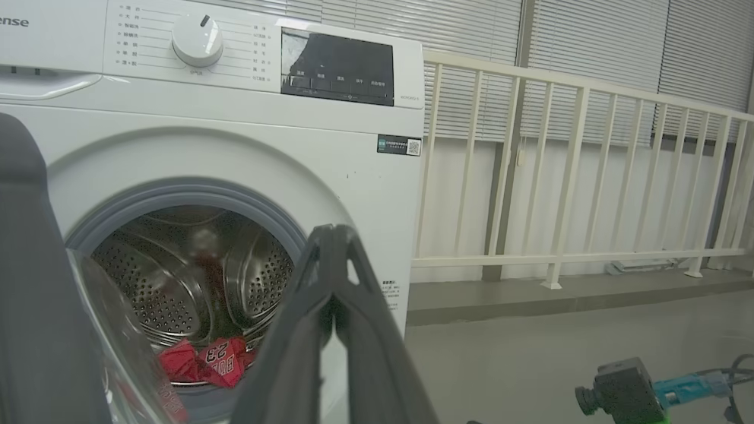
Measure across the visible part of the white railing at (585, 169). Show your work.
Physical size ≈ 88.2 cm
Opposite edges: (572, 262), (599, 80)
Apparent size = sqrt((599 - 572)^2 + (262 - 80)^2) = 184 px
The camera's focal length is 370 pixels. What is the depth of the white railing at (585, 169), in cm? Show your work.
Depth = focal length * physical size / apparent size = 370 * 88.2 / 184 = 177.4 cm
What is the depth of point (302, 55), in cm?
44.7
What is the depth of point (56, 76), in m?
0.38
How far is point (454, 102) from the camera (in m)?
1.64
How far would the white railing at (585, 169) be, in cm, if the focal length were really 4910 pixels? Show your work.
Depth = focal length * physical size / apparent size = 4910 * 88.2 / 184 = 2353.6 cm
